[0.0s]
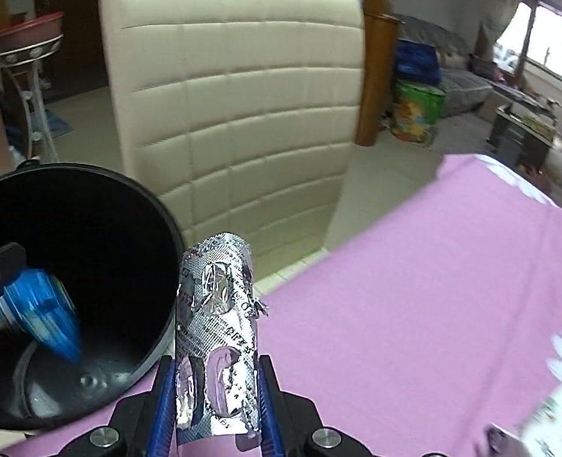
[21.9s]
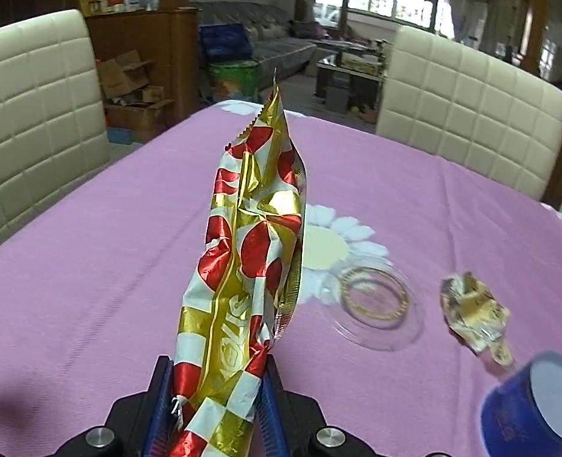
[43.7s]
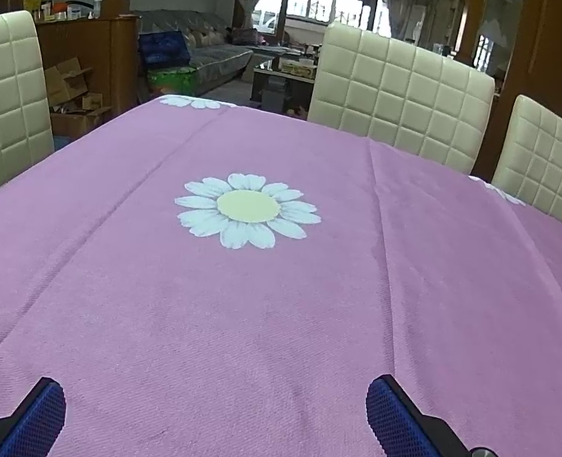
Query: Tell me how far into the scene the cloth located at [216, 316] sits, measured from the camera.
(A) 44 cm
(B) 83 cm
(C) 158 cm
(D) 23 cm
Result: (D)
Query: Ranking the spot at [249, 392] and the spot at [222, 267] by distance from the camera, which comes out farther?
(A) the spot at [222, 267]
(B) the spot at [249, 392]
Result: (A)
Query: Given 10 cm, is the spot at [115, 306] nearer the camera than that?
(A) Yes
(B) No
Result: (B)
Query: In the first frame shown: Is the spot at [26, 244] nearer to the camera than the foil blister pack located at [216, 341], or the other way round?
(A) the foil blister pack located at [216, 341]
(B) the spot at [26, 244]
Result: (A)
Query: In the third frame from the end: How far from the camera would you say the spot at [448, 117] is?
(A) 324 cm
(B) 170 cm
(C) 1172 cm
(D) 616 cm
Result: (A)
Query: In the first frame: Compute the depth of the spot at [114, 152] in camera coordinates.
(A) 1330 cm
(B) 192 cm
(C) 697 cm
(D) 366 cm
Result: (B)
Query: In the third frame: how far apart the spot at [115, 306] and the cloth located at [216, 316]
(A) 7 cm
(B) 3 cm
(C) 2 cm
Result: (A)
